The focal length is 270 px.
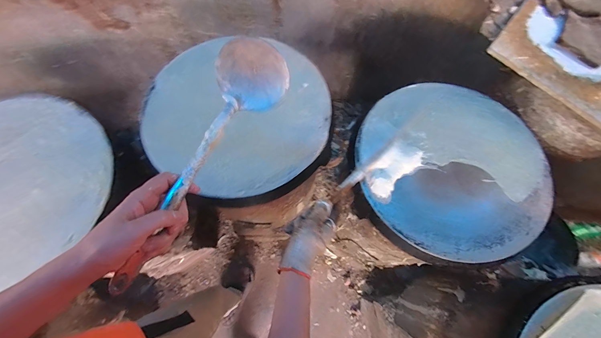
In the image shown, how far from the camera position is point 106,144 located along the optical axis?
519 millimetres

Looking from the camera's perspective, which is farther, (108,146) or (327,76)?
(327,76)

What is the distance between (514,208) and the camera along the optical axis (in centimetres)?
49.3

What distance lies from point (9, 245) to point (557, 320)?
912 mm

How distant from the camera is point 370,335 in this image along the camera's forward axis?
3.769 ft

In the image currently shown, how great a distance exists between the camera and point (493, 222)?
19.08 inches

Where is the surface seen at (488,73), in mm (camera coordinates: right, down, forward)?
(687, -347, 976)

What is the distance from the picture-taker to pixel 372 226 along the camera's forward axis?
22.43 inches

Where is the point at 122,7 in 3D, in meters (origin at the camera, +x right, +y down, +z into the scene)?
(-0.423, -0.386, 0.638)

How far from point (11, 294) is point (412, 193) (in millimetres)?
556

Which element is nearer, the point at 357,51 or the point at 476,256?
the point at 476,256

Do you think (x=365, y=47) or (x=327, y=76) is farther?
(x=327, y=76)

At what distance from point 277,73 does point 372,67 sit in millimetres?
897

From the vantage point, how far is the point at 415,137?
54.0 centimetres

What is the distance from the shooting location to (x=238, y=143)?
1.639 ft

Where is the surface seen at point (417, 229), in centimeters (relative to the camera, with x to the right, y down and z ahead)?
(21.1, 10.9, 48.2)

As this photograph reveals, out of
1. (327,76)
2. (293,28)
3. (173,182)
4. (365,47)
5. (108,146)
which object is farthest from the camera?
(327,76)

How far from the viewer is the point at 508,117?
562mm

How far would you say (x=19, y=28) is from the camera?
0.622 metres

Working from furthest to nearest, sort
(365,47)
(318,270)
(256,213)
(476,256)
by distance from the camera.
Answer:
(318,270) → (365,47) → (256,213) → (476,256)

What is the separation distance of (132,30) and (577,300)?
3.598 feet

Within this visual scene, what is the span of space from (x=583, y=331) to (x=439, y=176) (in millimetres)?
314

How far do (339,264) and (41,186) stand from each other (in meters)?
1.073
